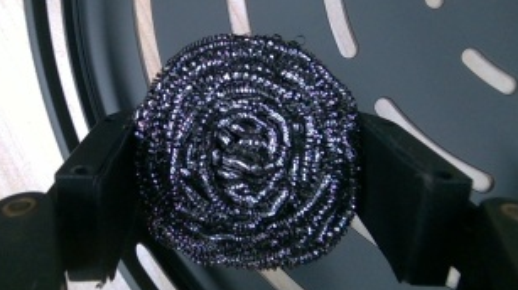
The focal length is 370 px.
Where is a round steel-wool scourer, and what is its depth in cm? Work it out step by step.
Pixel: (245, 118)
Opposite edges: (247, 37), (247, 267)
Size in pixels = 267 - 37 = 230 px
Real size: about 4.7 cm
Depth = focal length * real size / size in pixels = 370 * 4.7 / 230 = 7.6 cm
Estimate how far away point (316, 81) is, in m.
0.07
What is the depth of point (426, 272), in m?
0.07
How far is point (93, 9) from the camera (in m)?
0.16
